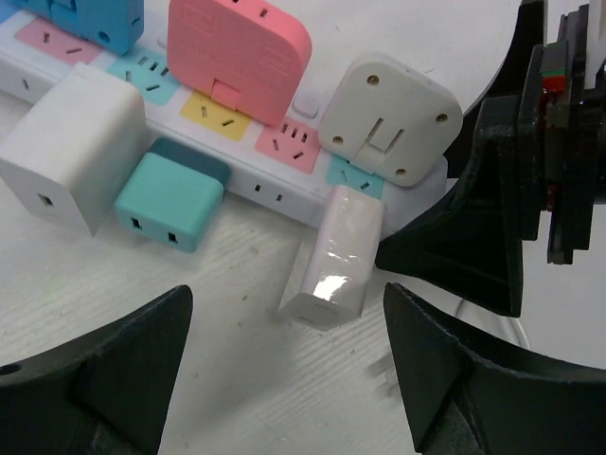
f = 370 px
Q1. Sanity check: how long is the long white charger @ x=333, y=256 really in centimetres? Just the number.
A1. 7.3

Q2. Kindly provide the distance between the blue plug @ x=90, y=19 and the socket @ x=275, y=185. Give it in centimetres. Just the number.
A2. 11.9

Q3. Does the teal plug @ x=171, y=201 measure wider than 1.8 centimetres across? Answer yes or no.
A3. yes

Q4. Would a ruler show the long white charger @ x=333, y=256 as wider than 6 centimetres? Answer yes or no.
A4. no

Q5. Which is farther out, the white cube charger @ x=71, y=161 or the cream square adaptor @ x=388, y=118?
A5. cream square adaptor

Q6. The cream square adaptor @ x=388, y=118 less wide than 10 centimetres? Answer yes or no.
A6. yes

